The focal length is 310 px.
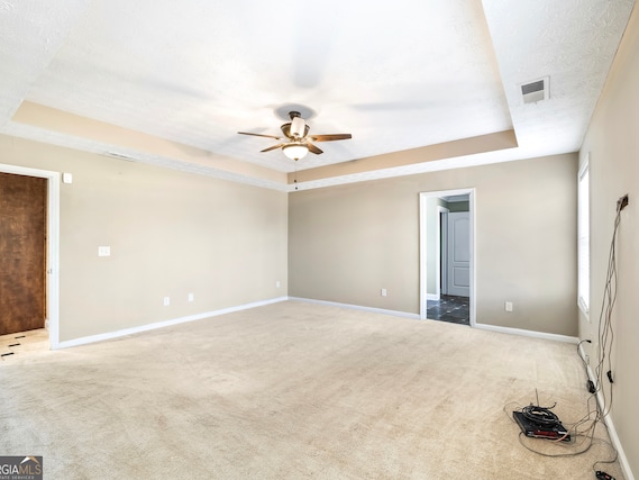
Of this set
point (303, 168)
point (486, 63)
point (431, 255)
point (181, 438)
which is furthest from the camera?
point (431, 255)

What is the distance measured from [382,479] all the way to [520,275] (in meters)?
3.65

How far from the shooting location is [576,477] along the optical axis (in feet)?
5.28

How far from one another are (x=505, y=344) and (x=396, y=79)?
3.36 meters

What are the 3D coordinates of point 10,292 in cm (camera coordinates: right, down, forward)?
(-433, 74, 452)

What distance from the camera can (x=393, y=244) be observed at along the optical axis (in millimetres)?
5463

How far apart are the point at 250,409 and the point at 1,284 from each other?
4.45m

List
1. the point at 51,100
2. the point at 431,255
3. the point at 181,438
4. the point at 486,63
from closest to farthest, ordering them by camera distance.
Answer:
the point at 181,438, the point at 486,63, the point at 51,100, the point at 431,255

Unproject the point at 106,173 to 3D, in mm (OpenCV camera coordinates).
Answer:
(-2851, -890, 4268)

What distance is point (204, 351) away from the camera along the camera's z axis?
12.0ft

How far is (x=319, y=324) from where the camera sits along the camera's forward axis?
4.81 m

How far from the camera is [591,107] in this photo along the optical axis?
2564 millimetres

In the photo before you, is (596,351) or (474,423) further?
(596,351)

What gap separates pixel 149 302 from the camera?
4705 mm

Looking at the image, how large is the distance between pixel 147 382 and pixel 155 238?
2534 millimetres

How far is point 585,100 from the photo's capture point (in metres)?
2.45

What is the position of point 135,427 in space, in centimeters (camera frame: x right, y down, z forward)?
(-123, 126, 213)

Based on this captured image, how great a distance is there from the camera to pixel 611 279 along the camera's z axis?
77.8 inches

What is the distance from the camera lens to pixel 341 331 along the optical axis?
4.44 m

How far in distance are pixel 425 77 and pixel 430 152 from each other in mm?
1934

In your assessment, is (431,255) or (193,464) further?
(431,255)

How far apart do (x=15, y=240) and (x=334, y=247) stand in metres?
4.92

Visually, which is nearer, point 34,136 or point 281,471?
point 281,471
